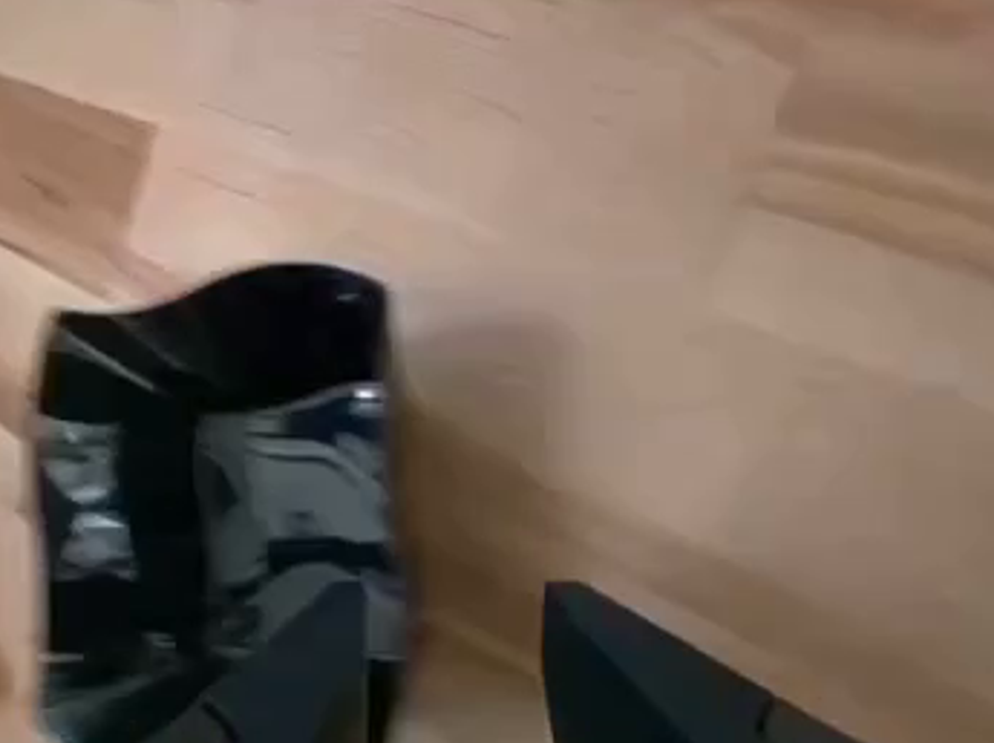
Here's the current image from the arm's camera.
> Work out how far the gripper fingertips are from the plate seen at (208, 485).
roughly 0.087 m
